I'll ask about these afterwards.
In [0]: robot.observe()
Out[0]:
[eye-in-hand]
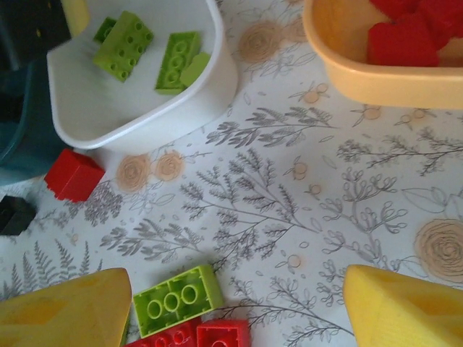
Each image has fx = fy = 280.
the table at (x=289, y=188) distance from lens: 8.6 inches
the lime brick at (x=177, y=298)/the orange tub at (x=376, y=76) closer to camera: The orange tub
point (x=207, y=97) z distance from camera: 8.3 inches
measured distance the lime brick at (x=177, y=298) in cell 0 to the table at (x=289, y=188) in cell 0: 4.6 inches
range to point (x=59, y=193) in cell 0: 10.4 inches
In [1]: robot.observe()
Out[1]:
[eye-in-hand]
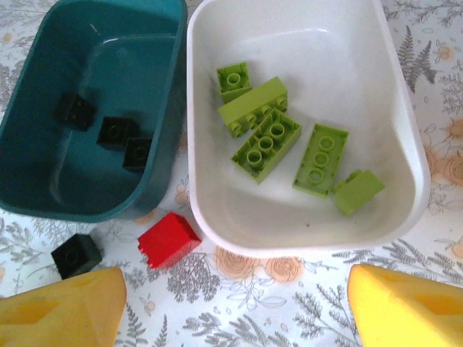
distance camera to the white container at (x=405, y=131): 7.8 inches
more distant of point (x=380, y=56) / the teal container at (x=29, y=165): The teal container at (x=29, y=165)
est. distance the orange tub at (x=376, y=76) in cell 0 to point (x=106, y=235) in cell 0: 10.2 inches
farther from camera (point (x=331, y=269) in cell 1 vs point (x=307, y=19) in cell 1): Point (x=307, y=19) in cell 1
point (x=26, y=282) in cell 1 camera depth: 11.2 inches
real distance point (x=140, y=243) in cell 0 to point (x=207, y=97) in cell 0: 5.7 inches
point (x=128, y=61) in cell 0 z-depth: 11.7 inches
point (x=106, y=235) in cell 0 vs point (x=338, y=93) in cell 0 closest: Point (x=338, y=93) in cell 0
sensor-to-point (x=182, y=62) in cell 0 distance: 10.3 inches
